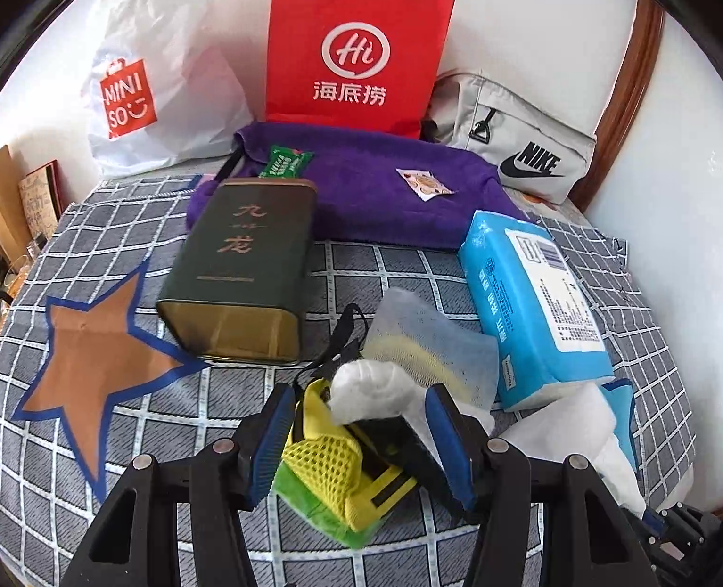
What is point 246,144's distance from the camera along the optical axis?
1.003 feet

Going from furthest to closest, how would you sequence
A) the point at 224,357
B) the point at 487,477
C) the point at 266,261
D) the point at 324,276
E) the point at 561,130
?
the point at 561,130
the point at 324,276
the point at 224,357
the point at 266,261
the point at 487,477

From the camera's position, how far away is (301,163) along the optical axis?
325 millimetres

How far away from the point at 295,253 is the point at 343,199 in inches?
6.18

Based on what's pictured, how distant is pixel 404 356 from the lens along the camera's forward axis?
0.158 m

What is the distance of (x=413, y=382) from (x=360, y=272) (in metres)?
0.125

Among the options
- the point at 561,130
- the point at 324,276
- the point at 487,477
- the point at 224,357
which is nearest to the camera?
the point at 487,477

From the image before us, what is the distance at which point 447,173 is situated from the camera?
386mm

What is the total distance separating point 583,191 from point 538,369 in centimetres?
70.2

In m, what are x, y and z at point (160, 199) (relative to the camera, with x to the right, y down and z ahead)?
(-0.229, -0.113, 0.262)

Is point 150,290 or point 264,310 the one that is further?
point 150,290

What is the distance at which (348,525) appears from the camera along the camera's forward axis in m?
0.092

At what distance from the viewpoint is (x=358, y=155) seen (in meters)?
0.368

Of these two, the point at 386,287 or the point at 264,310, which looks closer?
the point at 264,310

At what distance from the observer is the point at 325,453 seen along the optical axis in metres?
0.109

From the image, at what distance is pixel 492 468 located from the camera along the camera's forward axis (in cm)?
6.4

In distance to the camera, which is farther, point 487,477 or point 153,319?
point 153,319

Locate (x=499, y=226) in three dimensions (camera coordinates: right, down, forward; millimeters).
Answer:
(114, -57, 218)

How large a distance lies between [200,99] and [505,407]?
43.1 centimetres

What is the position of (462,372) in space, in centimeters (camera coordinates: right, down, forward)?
(6.2, 4.7, 16.4)

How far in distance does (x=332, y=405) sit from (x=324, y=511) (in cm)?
5.4

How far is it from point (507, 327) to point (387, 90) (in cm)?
33.8

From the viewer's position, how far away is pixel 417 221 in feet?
0.792
